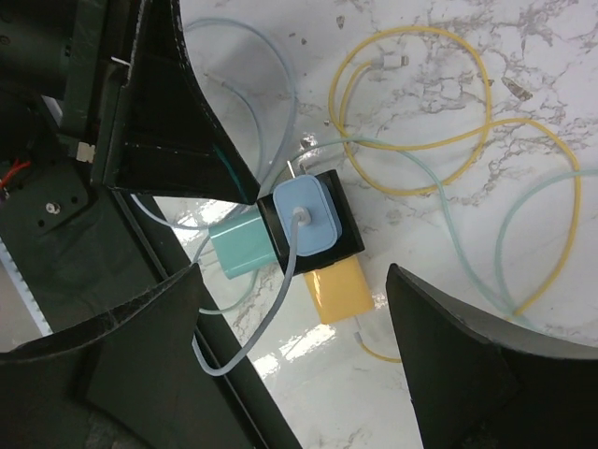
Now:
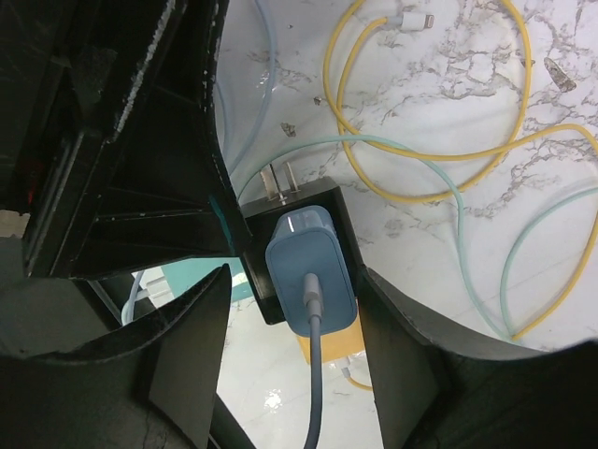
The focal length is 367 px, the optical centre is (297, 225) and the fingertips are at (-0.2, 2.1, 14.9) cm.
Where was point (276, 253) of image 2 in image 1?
[278, 193]
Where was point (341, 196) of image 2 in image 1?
[335, 176]
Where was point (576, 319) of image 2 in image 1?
[574, 296]
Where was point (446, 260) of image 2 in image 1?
[442, 243]
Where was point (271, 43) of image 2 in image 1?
[292, 86]
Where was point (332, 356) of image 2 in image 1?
[341, 313]
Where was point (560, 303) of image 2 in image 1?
[555, 281]
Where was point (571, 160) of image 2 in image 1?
[540, 153]
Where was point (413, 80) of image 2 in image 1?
[398, 103]
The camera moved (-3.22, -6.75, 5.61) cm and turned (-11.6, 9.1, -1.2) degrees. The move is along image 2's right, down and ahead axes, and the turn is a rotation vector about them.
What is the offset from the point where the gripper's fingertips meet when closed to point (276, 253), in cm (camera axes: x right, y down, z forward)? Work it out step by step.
Match in image 1: (278, 193)
Lens distortion: small
Without the rotation = (278, 193) rotated by (11.6, -9.1, 1.2) degrees = (218, 113)
Disparity in y = 113 - 253 = -140 px
Pixels from centre = 113 - 225 = -112 px
Depth = (focal length * move down - pixels from centre * move ahead) / disparity = (367 * (-6.75) - (-112) * 5.61) / (-140) = (-2477.25 - (-628.32)) / (-140) = -1848.93 / (-140) = 13.2 cm
Right of the camera = (x - centre x) * depth / focal length = (276 - 297) * 13.2 / 367 = -0.8 cm
Down from the camera = (y - centre y) * depth / focal length = (253 - 225) * 13.2 / 367 = 1.0 cm
From the fingertips = (right, down, depth) - fingertips = (-0.8, 1.0, 13.2) - (-0.2, 2.1, 14.9) = (-0.6, -1.1, -1.7) cm
Is that point where the fingertips would close? no
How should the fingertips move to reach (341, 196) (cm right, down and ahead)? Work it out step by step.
Match in image 1: (335, 176)
Lens distortion: small
Without the rotation = (335, 176) rotated by (11.6, -9.1, 1.2) degrees = (279, 98)
Disparity in y = 98 - 196 = -98 px
Pixels from centre = 98 - 225 = -127 px
Depth = (focal length * move down - pixels from centre * move ahead) / disparity = (367 * (-6.75) - (-127) * 5.61) / (-98) = (-2477.25 - (-712.47)) / (-98) = -1764.78 / (-98) = 18.0 cm
Right of the camera = (x - centre x) * depth / focal length = (341 - 297) * 18.0 / 367 = 2.2 cm
Down from the camera = (y - centre y) * depth / focal length = (196 - 225) * 18.0 / 367 = -1.4 cm
From the fingertips = (right, down, depth) - fingertips = (2.2, -1.4, 18.0) - (-0.2, 2.1, 14.9) = (2.4, -3.5, 3.1) cm
Is that point where the fingertips would close? no
